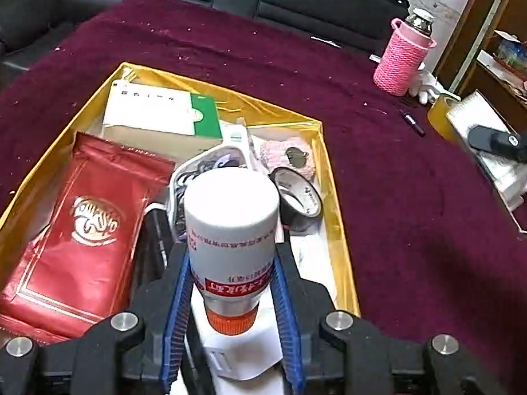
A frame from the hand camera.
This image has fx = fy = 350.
Q1. If two balls were rolled at equal speed straight from the camera, one to the red pouch and one to the white bottle located at x=233, y=218, which object would be hit later, the white bottle located at x=233, y=218 or the red pouch?
A1. The red pouch.

Q2. Scanning the photo from right to left, which object comes up first: the white bottle located at x=233, y=218 or the red pouch?
A2. The white bottle.

Q3. If the red pouch is dragged toward the white bottle located at x=233, y=218, which side of the red pouch trails, left or right?
A3. Left.

Q4. If a second camera were placed far out along the first camera's view direction, facing back at it, which object would it see as more distant, the white bottle located at x=233, y=218 or the red pouch?
A4. The white bottle.

Q5. Does dragging the gold-rimmed tray located at x=50, y=155 rightward take it away from the middle of the image?
A5. No.

